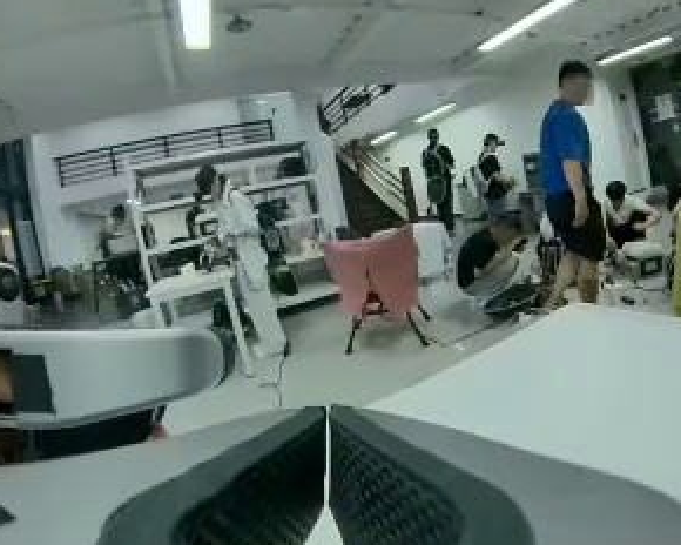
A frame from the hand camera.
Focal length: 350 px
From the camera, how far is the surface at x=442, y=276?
Approx. 411 centimetres
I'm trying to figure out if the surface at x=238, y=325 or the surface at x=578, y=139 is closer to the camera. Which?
The surface at x=578, y=139
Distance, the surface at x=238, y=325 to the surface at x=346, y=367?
Approx. 83 centimetres
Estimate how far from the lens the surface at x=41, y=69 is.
Approx. 239 centimetres
